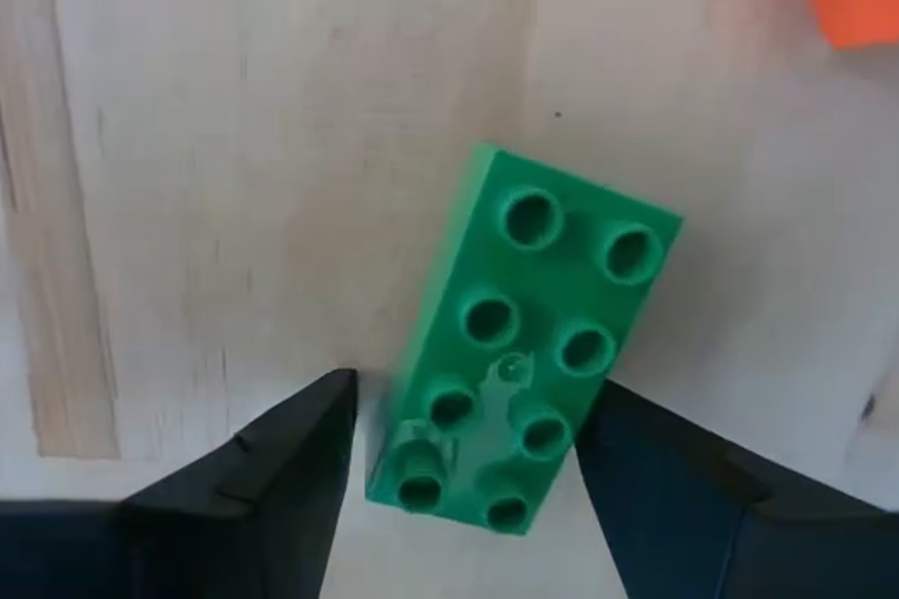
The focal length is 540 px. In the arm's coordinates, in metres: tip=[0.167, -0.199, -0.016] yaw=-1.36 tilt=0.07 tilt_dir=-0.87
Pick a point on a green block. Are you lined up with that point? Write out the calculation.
Green block: at (543, 316)
Spot straight below the gripper: (471, 398)
Offset right in the image: about 0.006 m
Offset up in the image: about 0.025 m
Image right, in the arm's axes = (cos(yaw), sin(yaw)) = (cos(-1.36), sin(-1.36)) = (0.209, -0.978)
Image up, in the arm's axes = (-sin(yaw), cos(yaw)) = (0.978, 0.209)
Move = offset right * image right + offset up * image up = 0.006 * (0.209, -0.978) + 0.025 * (0.978, 0.209) = (0.026, -0.001) m
Target = tip + move = (0.167, -0.199) + (0.026, -0.001) = (0.193, -0.200) m
Length of the move = sqrt(0.026^2 + (-0.001)^2) = 0.026 m
Lined up (within 0.02 m)? 0.026 >= 0.02, so no
